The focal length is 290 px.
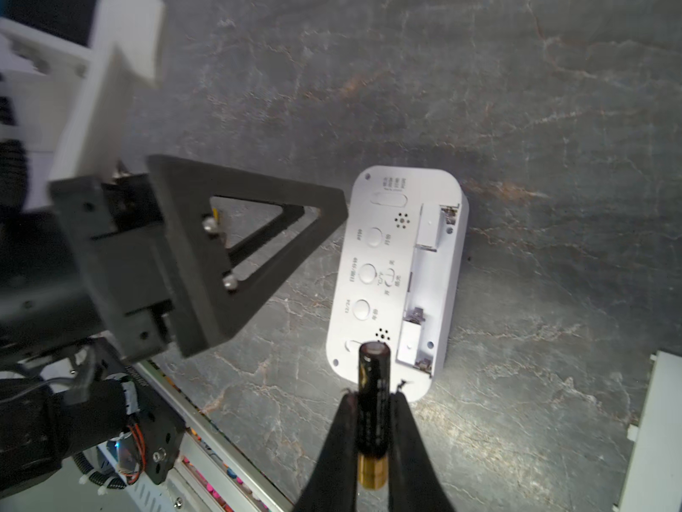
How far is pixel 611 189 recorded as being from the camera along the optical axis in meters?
0.164

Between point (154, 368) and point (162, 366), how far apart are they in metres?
0.026

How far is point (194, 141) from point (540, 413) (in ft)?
1.376

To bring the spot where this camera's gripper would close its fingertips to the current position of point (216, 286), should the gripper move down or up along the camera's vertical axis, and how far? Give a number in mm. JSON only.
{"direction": "up", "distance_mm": 38}

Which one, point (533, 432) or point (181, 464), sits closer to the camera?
point (533, 432)

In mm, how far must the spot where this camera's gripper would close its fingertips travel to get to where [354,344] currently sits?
96

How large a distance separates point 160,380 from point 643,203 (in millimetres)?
473

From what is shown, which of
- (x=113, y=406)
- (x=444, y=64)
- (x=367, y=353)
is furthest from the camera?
(x=113, y=406)

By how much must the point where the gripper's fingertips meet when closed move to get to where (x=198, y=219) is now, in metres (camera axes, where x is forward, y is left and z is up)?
(0.009, 0.059, 0.060)

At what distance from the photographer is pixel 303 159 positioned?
11.06 inches

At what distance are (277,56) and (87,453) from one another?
18.18 inches

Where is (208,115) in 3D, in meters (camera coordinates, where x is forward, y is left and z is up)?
(0.351, 0.153, 0.155)

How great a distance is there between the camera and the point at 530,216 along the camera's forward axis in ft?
0.608

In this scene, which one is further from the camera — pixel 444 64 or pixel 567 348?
pixel 444 64

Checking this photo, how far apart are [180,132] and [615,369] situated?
47.0 centimetres

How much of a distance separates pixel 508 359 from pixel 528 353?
0.013 m

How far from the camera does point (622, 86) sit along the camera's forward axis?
164mm

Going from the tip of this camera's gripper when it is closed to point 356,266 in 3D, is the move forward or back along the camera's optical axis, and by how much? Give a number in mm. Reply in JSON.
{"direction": "forward", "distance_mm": 98}

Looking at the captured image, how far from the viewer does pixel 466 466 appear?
0.644 feet

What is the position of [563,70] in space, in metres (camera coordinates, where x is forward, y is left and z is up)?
(0.180, -0.154, 0.119)

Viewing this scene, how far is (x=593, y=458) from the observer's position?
16.2cm

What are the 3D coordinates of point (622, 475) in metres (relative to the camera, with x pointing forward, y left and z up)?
(0.156, -0.166, -0.121)

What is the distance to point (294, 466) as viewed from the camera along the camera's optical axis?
0.264 metres

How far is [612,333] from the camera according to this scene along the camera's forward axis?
6.32 inches

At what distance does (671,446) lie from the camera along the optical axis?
0.474ft

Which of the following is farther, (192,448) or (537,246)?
(192,448)

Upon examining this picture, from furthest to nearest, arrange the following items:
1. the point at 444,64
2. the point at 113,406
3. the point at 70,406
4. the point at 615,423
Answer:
the point at 113,406
the point at 70,406
the point at 444,64
the point at 615,423
